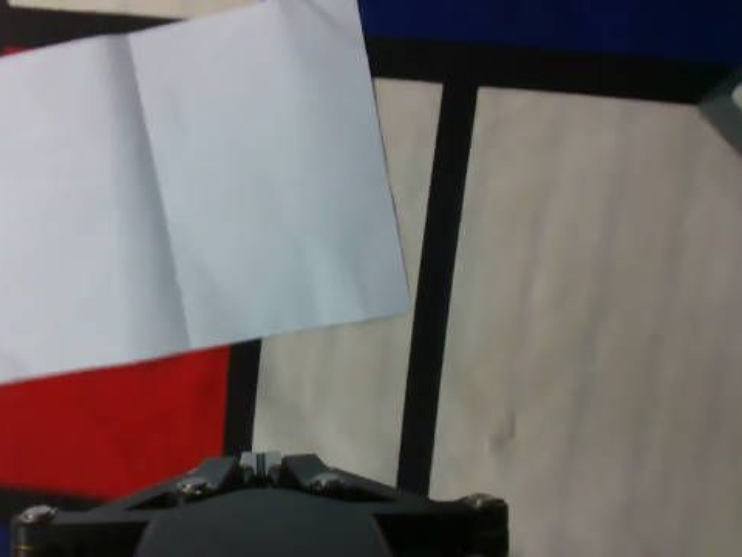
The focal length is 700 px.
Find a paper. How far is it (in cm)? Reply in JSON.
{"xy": [161, 164], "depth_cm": 42.0}
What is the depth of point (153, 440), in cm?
43.5
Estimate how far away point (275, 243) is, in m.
0.417
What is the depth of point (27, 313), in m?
0.438
